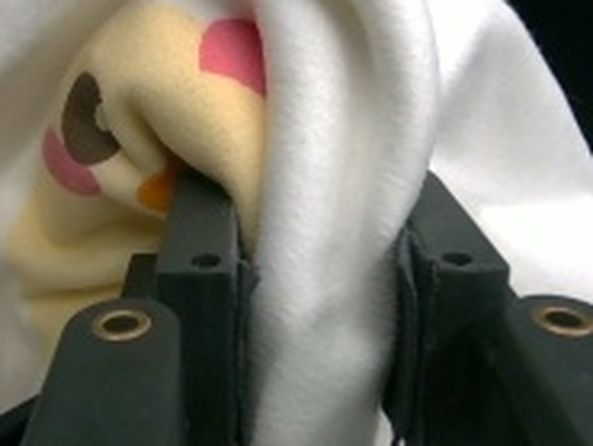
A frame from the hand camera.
(1) Quick one: the point at (235, 428) or the point at (514, 88), which is farther out from the camera? Answer in a sentence.
Solution: That's the point at (514, 88).
(2) Range to the point at (421, 20)? Measure in cm. Tell me briefly.
Solution: 9.0 centimetres from the camera.
(3) Please tell me the depth of the cloth located at (325, 165) as seen from the camera. Measure in cm. Tell me briefly.
Solution: About 9.0 centimetres from the camera.
